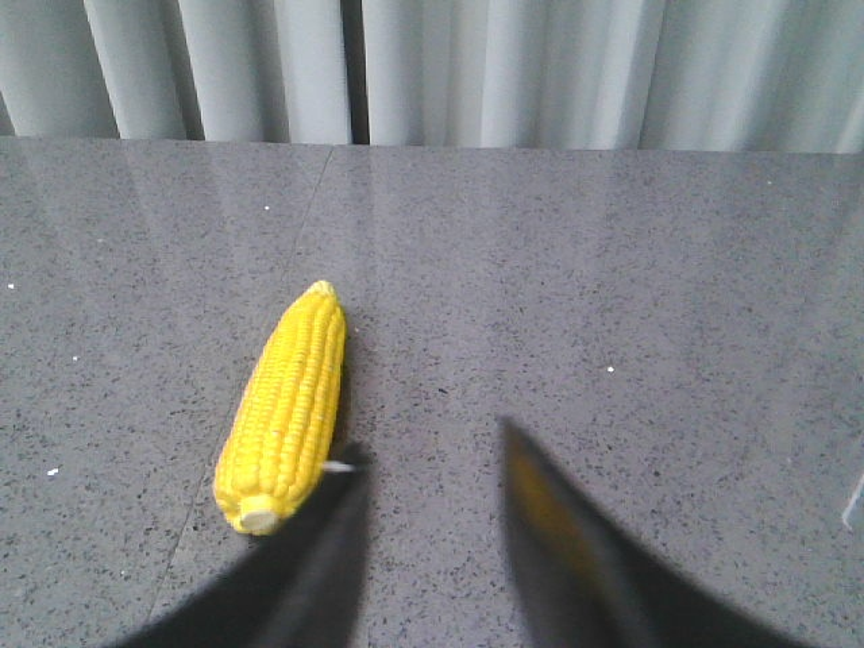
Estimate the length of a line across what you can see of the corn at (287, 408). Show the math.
True size: about 4.7 cm
Opposite edges: (245, 392), (334, 426)
Size in the image = sqrt((334 - 245)^2 + (426 - 392)^2) = 95 px
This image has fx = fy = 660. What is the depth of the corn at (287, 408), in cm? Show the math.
Depth = focal length * true size / size in the image = 660 * 4.7 / 95 = 32.7 cm
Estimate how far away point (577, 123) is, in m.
0.683
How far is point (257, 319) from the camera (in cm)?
45.1
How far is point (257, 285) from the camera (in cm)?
48.3
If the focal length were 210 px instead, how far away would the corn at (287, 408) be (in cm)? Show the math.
Depth = focal length * true size / size in the image = 210 * 4.7 / 95 = 10.4 cm
